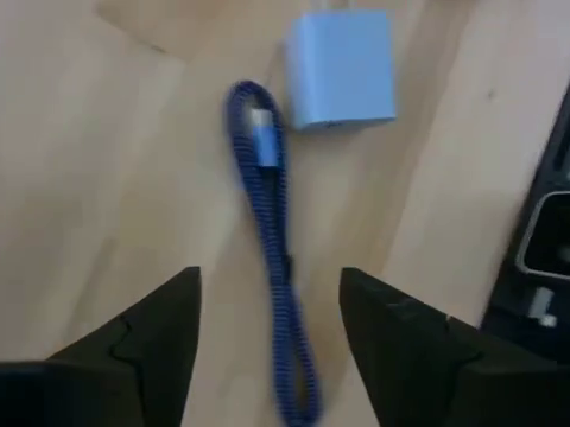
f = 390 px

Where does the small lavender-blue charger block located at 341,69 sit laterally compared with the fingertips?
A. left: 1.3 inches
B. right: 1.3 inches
B.
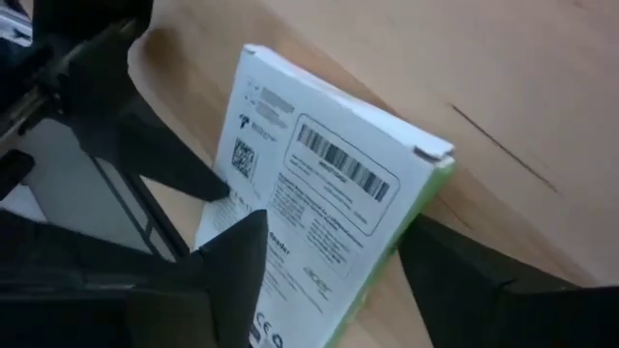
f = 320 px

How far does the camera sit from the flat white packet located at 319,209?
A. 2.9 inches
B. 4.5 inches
B.
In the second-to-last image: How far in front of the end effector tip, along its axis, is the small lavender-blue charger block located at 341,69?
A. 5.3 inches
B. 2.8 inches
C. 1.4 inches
B.
